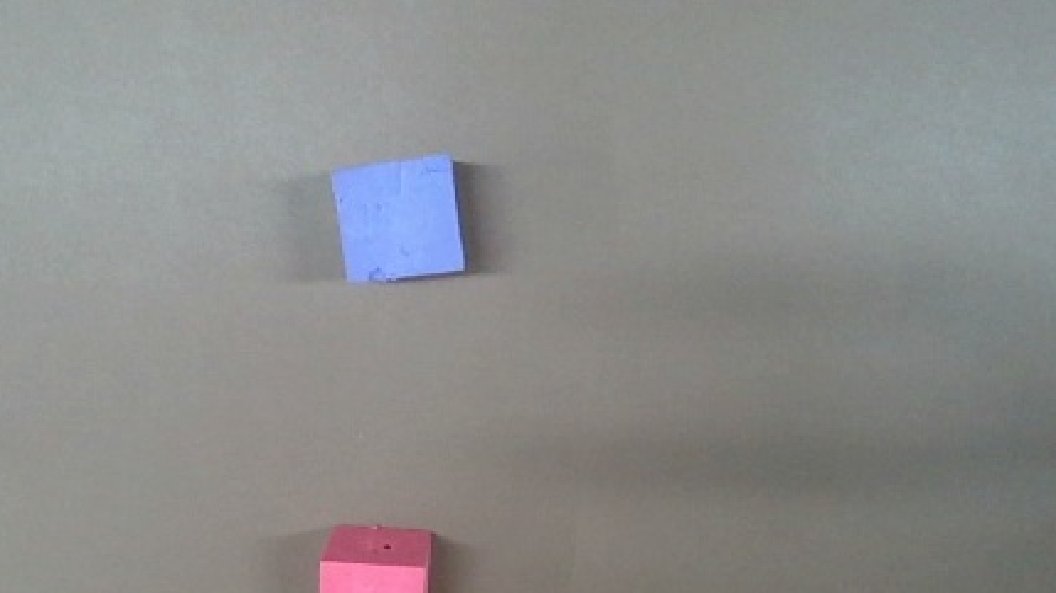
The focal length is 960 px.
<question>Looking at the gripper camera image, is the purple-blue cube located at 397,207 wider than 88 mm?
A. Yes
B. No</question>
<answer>B</answer>
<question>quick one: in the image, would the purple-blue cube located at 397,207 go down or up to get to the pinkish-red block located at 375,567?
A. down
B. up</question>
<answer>A</answer>
